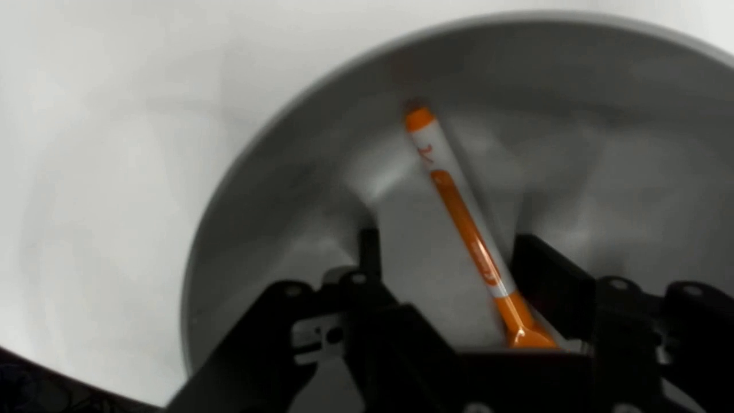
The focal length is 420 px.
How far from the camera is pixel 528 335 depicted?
0.516ft

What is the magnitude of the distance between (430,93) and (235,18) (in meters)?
0.075

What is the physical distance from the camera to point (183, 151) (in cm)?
16.0

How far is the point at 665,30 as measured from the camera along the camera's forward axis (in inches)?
5.54

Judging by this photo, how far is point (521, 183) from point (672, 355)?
0.067 metres

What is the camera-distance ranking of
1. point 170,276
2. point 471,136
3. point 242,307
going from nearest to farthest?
point 242,307 → point 471,136 → point 170,276

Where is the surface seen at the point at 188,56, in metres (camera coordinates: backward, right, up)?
(-0.150, -0.065, 0.054)

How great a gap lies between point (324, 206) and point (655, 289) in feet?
0.332

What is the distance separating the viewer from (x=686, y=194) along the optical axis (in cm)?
13.2

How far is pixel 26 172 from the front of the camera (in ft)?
0.538

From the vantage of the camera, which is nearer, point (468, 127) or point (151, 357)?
point (468, 127)

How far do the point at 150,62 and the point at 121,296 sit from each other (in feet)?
0.319

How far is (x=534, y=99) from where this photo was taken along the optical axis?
0.413 ft

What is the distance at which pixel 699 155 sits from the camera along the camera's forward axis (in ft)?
0.407

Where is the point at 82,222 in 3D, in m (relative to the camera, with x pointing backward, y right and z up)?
(-0.169, -0.116, -0.006)

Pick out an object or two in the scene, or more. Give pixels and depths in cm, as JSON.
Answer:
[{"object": "thin orange-and-white pen-shaped marker", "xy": [469, 229], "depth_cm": 15.1}]

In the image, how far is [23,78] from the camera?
0.505 feet

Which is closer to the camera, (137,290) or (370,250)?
(370,250)
